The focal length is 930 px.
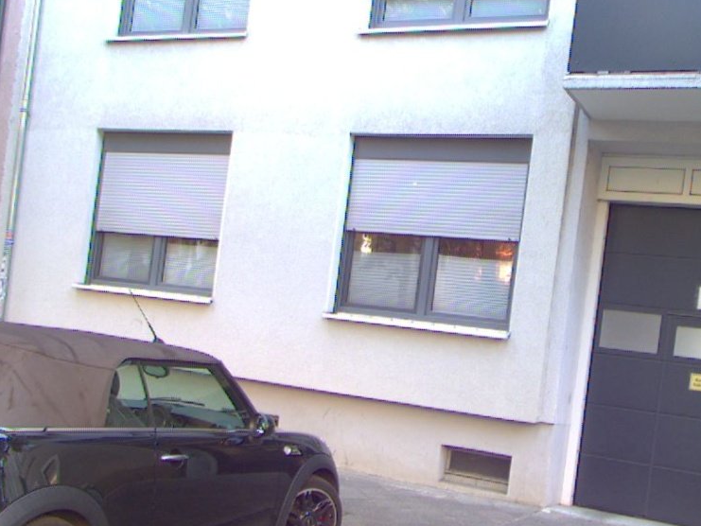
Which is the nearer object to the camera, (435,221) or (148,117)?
(435,221)

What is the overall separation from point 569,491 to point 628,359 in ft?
4.65

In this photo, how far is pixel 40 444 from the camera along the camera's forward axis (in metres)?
4.30

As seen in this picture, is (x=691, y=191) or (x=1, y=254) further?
(x=1, y=254)

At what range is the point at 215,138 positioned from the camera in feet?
37.5

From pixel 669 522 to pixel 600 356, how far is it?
1.74m

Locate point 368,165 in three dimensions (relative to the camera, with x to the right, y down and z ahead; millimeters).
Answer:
(232, -1006, 10345)

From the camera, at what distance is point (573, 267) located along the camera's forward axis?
8.94m

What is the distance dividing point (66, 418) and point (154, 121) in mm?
7803

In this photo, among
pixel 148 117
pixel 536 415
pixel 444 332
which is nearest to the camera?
pixel 536 415

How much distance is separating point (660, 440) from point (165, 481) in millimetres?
5663

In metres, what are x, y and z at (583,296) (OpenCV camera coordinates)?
(2.36, 0.32, 9.24)

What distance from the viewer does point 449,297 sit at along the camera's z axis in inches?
384

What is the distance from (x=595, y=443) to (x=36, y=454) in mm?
6389

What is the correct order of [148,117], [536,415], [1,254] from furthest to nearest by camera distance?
[1,254] → [148,117] → [536,415]

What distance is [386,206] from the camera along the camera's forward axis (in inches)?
400

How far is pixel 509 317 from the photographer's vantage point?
30.4ft

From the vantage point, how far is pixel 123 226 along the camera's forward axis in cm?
1208

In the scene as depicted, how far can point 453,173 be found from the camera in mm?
9768

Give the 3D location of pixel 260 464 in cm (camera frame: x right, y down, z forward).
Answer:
(-54, 119, 573)

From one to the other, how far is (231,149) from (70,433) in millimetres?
6961

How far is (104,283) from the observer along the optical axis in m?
12.1

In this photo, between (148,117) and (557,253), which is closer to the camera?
(557,253)
